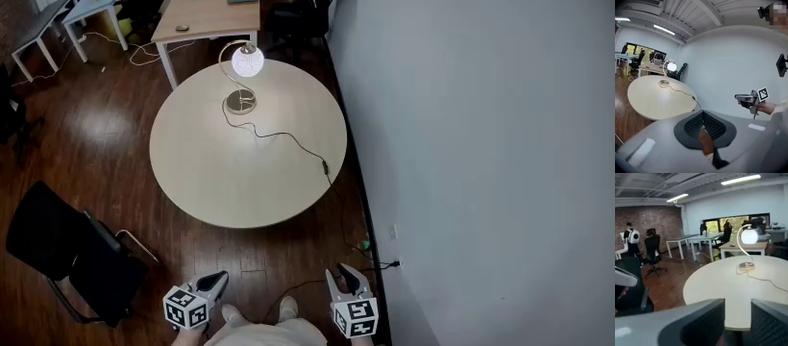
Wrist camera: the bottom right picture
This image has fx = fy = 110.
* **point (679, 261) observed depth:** 3.95 meters
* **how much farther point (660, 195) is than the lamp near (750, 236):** 3.86 meters
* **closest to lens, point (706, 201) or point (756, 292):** Point (756, 292)
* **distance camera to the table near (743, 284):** 0.73 meters
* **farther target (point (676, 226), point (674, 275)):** Point (676, 226)
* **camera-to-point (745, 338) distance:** 1.00 meters
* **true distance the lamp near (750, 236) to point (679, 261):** 3.37 meters
